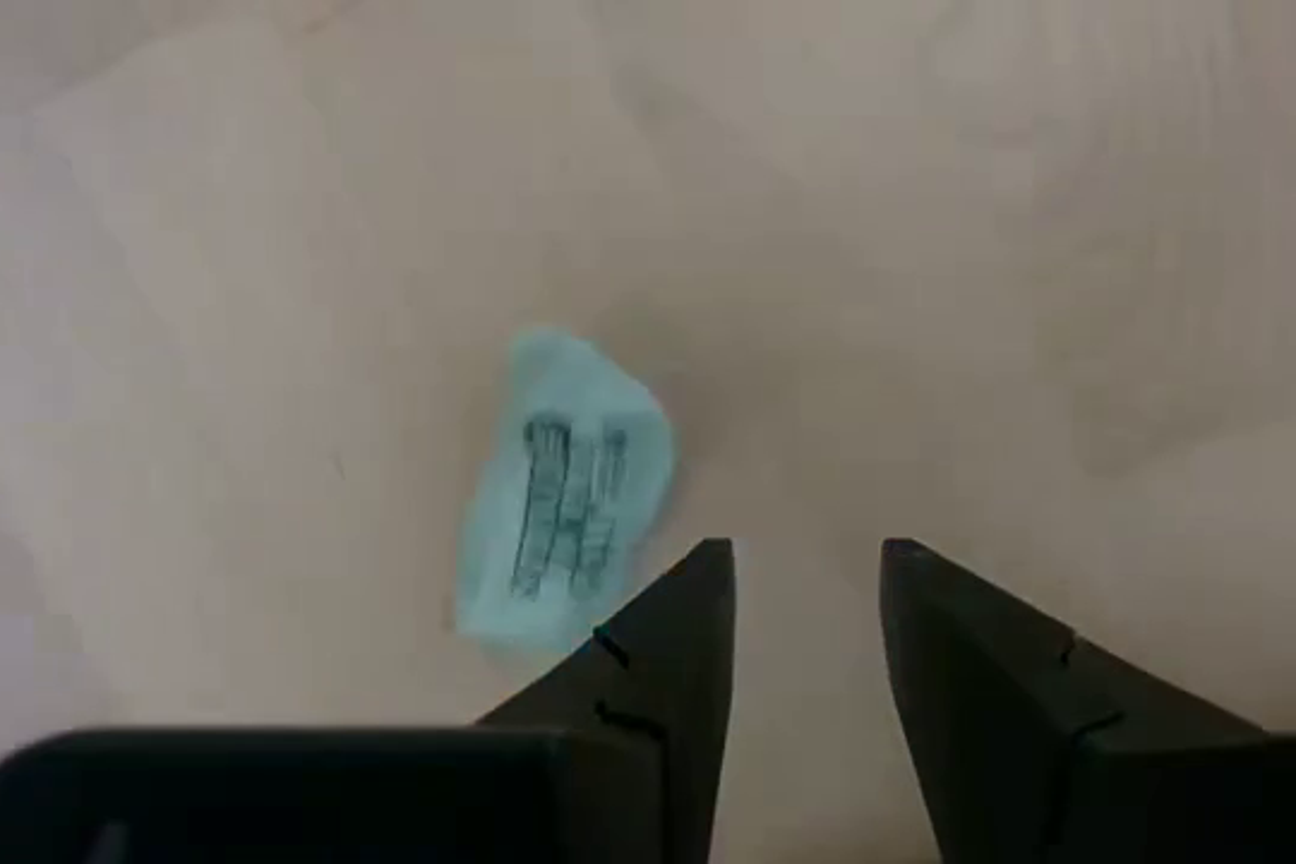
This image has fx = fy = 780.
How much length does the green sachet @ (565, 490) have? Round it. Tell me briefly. My estimate is 2 inches.
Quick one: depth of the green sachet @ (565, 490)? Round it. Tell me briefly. 5 inches, roughly.
